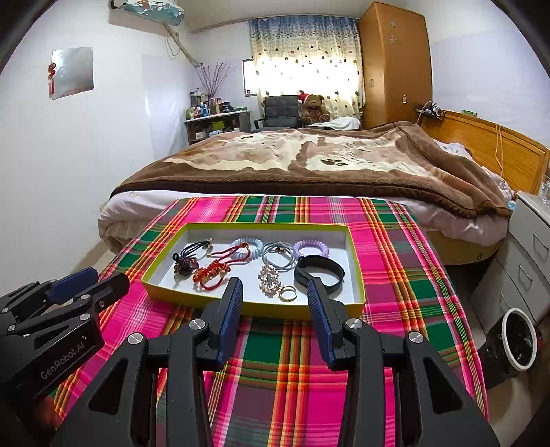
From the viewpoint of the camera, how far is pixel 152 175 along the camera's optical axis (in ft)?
2.449

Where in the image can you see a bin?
(519, 339)

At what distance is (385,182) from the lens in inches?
21.58

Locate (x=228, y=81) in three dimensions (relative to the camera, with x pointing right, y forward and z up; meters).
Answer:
(-0.585, 2.231, 1.964)

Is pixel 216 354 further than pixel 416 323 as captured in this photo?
No

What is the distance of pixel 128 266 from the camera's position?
0.309m

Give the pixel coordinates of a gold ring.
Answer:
[288,293]

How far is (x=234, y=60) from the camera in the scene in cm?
206.5

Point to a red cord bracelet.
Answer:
[211,272]

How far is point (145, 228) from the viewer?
408 mm

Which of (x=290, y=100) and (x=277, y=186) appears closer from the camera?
(x=277, y=186)

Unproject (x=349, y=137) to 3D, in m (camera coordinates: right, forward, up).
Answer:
(0.606, 1.494, 0.745)

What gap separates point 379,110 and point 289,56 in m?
1.323

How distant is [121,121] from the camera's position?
1236 mm

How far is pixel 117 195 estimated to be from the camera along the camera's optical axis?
677 millimetres

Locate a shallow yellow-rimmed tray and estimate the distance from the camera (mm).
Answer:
(254, 308), 216 mm

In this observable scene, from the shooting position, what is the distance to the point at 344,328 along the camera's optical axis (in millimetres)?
74

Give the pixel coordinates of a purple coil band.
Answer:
[311,248]

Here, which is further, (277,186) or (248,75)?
(248,75)

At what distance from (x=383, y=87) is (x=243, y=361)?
2.238 m

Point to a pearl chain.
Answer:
[270, 277]

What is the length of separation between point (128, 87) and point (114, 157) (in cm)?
65.6

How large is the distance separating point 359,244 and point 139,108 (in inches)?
81.55
